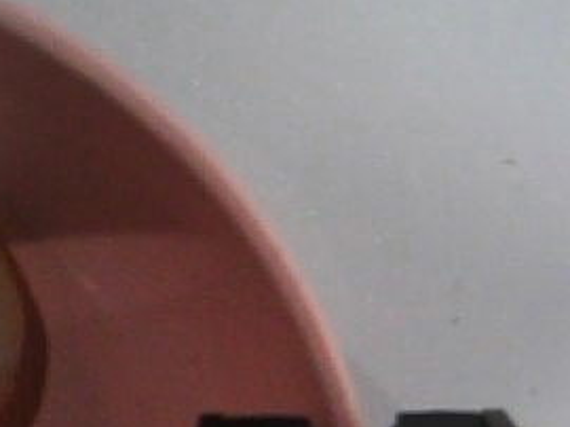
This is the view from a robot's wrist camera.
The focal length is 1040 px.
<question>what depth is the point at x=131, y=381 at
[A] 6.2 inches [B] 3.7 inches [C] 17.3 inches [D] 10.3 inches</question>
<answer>A</answer>
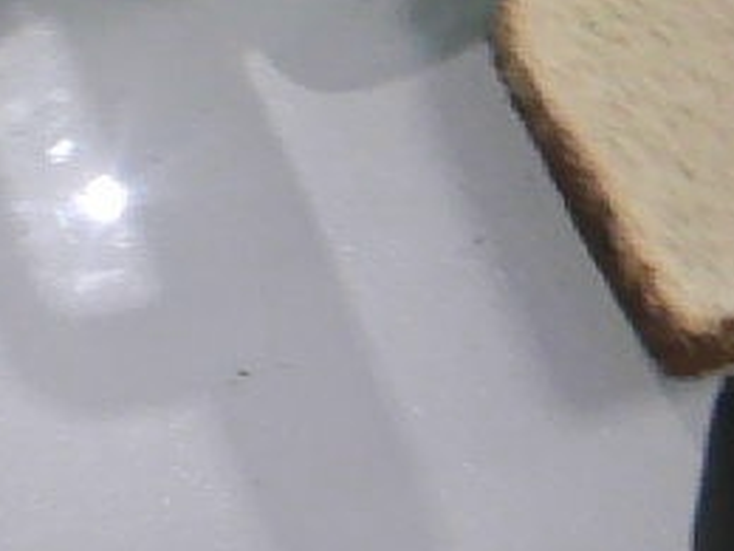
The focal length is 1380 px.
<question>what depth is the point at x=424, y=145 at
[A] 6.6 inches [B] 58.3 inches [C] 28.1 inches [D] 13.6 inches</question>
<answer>D</answer>
